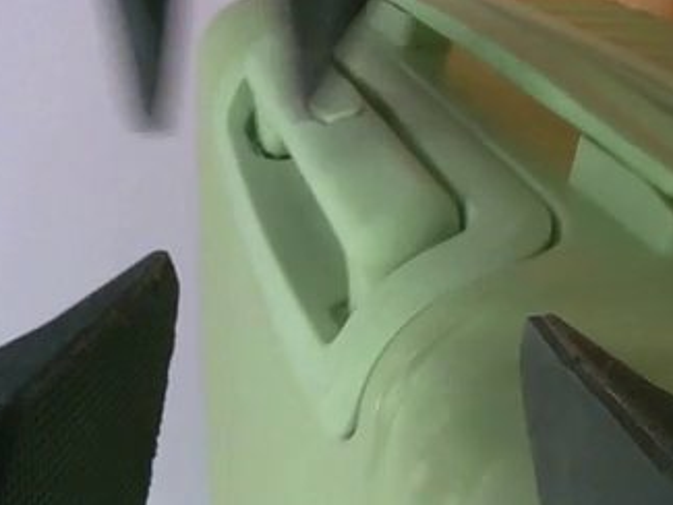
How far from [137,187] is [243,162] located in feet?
1.29

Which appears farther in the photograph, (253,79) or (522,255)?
(253,79)

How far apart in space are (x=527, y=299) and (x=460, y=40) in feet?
0.46

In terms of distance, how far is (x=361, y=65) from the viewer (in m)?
0.31

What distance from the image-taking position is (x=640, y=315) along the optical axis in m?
0.18

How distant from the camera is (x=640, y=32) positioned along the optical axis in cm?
41.4

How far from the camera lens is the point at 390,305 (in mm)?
202

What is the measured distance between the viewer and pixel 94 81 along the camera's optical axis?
698 millimetres

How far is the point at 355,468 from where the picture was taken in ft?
0.70

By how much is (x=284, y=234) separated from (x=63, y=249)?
445 mm

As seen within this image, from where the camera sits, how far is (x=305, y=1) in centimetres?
23.8

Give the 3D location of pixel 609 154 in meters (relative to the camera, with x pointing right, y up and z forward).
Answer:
(0.068, 0.024, 0.219)

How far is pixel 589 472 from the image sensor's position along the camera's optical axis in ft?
0.35

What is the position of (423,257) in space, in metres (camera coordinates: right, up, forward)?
(0.020, -0.001, 0.207)

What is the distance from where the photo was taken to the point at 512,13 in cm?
34.6

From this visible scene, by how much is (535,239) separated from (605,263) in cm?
1.7

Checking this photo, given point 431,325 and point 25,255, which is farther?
point 25,255

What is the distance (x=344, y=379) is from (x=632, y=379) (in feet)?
0.34

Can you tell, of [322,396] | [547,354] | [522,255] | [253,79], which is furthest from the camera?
[253,79]

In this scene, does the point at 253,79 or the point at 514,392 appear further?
the point at 253,79

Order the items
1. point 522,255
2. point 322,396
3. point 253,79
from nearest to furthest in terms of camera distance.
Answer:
point 522,255, point 322,396, point 253,79

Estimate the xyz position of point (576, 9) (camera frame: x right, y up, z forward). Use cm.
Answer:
(12.0, 12.1, 43.7)
